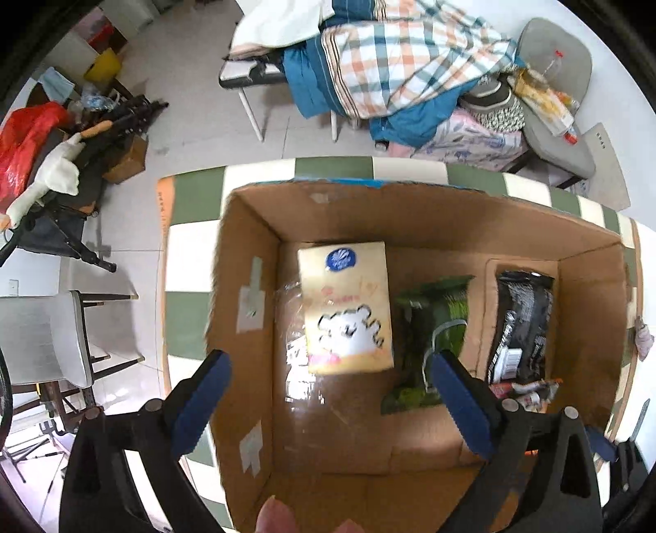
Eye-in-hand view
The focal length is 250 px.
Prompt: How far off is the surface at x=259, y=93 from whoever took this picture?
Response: It's 1053 mm away.

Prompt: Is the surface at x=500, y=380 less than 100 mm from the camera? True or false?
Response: false

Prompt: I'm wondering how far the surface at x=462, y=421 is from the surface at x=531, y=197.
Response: Somewhere around 294 mm.

